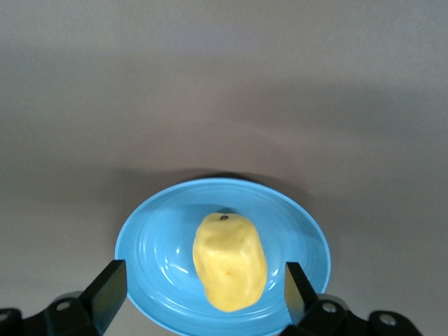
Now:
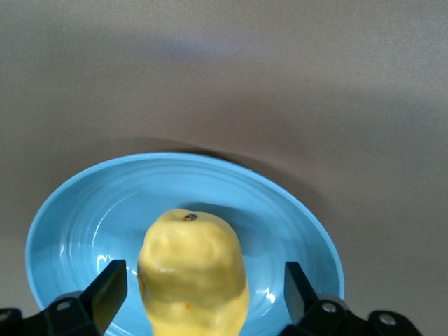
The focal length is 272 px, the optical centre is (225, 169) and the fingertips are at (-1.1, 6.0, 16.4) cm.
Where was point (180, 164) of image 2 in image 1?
[212, 184]
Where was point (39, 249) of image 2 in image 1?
[122, 254]
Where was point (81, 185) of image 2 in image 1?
[148, 207]
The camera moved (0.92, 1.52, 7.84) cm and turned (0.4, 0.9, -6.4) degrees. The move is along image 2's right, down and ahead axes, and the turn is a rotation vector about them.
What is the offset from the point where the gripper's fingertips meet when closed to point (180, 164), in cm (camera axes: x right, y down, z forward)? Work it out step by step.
In image 1: (212, 184)
Lens distortion: small
Without the rotation = (212, 184) rotated by (-0.4, -0.9, 6.4) degrees = (206, 184)
Parallax in x = 206 - 180 = 26 px
Pixels from centre = 206 - 225 = -19 px
Depth = (focal length * move right - pixels from centre * move ahead) / parallax = (272 * 0.92 - (-19) * 7.84) / 26 = (250.24 - (-148.96)) / 26 = 399.2 / 26 = 15.4 cm
Right of the camera = (x - centre x) * depth / focal length = (180 - 225) * 15.4 / 272 = -2.5 cm
Down from the camera = (y - centre y) * depth / focal length = (164 - 169) * 15.4 / 272 = -0.3 cm
From the fingertips = (right, down, depth) - fingertips = (-2.5, -0.3, 15.4) - (-1.1, 6.0, 16.4) = (-1.4, -6.3, -1.0) cm
Between the fingers? no
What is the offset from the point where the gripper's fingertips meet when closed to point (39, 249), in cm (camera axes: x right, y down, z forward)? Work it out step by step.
In image 1: (122, 254)
Lens distortion: small
Without the rotation = (122, 254) rotated by (-0.4, -0.9, 6.4) degrees = (108, 244)
Parallax in x = 108 - 39 = 69 px
Pixels from centre = 108 - 225 = -117 px
Depth = (focal length * move right - pixels from centre * move ahead) / parallax = (272 * 0.92 - (-117) * 7.84) / 69 = (250.24 - (-917.28)) / 69 = 1167.52 / 69 = 16.9 cm
Right of the camera ~ -11.7 cm
Down from the camera ~ 5.1 cm
From the fingertips = (right, down, depth) - fingertips = (-11.7, 5.1, 16.9) - (-1.1, 6.0, 16.4) = (-10.6, -0.9, 0.5) cm
Between the fingers? no
